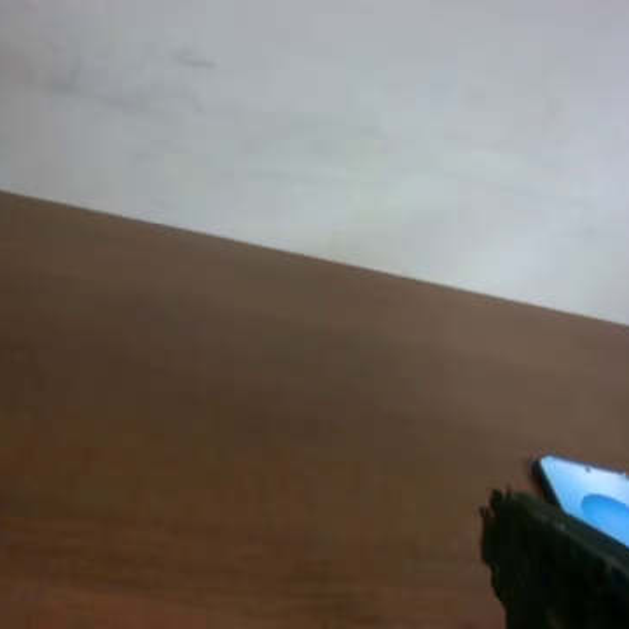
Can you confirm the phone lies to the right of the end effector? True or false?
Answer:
True.
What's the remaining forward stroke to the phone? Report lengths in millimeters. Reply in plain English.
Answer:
The phone is 221 mm ahead.
